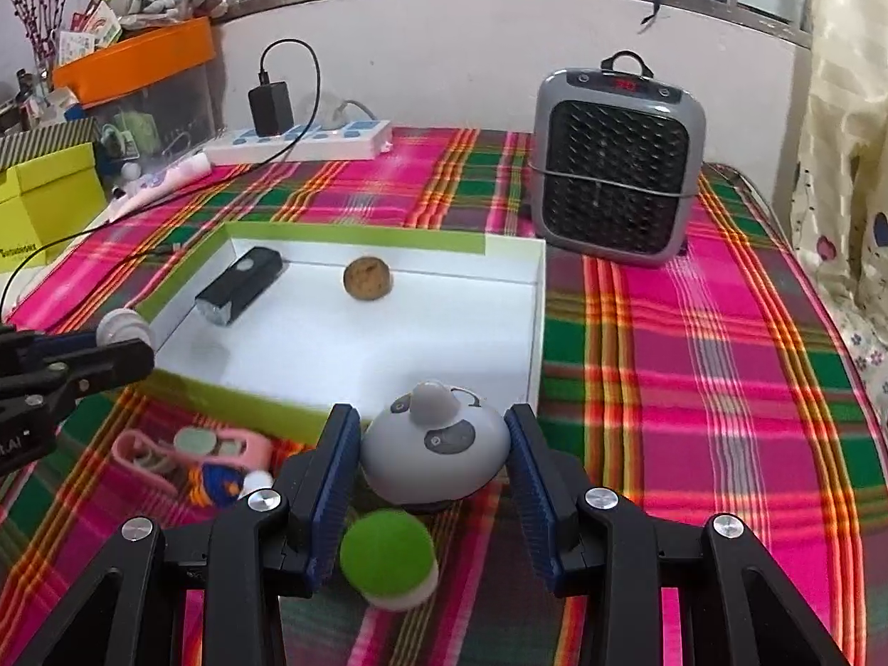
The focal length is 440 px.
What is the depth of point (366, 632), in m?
0.135
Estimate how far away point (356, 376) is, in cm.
23.6
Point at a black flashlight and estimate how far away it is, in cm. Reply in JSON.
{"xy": [236, 281], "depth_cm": 27.5}
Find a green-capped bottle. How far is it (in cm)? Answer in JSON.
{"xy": [389, 558], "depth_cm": 13.4}
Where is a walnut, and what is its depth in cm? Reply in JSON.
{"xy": [368, 277], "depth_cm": 27.1}
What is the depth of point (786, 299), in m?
0.260
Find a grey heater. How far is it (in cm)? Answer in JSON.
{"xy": [619, 164], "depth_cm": 25.2}
